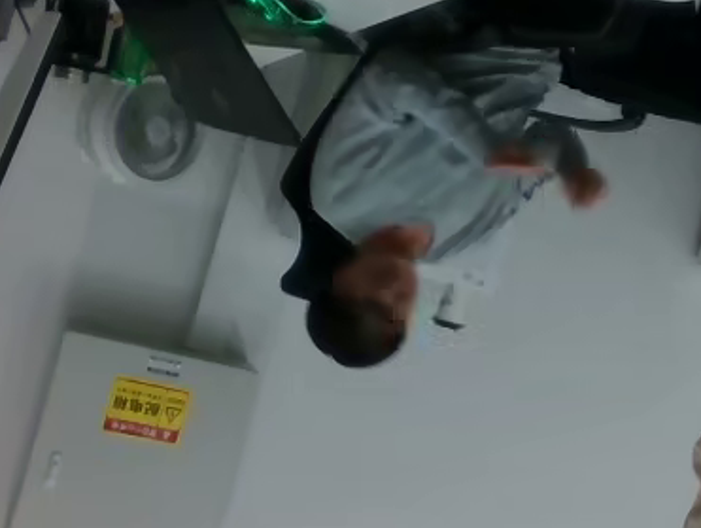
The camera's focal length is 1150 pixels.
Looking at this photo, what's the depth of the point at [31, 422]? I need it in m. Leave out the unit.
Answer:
3.01
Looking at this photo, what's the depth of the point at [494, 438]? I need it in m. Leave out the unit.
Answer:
3.29
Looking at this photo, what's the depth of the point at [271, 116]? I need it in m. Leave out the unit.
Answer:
1.69
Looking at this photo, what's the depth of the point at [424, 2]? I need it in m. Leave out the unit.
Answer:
1.32
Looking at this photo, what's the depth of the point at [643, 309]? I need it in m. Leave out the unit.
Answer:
3.32
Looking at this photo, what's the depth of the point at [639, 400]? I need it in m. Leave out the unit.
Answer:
3.36
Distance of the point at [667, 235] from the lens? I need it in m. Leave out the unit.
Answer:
3.29
